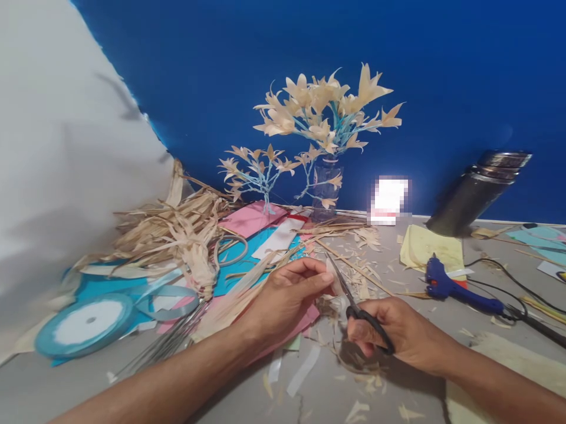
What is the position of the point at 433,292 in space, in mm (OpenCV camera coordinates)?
(259, 186, 279)

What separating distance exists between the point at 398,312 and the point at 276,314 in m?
0.135

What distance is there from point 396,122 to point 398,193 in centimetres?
22.7

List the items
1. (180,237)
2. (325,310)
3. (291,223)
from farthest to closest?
(291,223) → (180,237) → (325,310)

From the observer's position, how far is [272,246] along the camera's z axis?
405 millimetres

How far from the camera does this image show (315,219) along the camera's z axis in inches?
19.45

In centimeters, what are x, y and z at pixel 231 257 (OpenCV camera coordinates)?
(-10.0, 12.2, 40.3)

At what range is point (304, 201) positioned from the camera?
1.759ft

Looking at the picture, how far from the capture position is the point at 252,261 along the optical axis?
1.277ft

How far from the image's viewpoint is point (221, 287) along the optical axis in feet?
1.120

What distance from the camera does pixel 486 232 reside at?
1.247ft

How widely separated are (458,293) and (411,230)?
0.209m

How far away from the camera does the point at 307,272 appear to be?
0.257m

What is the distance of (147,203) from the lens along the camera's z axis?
464mm

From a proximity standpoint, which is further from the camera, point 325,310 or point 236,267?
point 236,267

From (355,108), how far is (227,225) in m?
0.389

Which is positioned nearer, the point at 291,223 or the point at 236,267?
the point at 236,267

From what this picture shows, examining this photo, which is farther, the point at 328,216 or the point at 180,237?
the point at 328,216

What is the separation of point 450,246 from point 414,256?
0.115m

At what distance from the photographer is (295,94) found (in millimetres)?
247

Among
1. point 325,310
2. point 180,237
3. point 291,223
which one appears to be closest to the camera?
point 325,310

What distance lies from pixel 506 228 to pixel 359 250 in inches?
18.09

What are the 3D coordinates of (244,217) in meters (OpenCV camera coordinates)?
(-0.088, 0.017, 0.475)
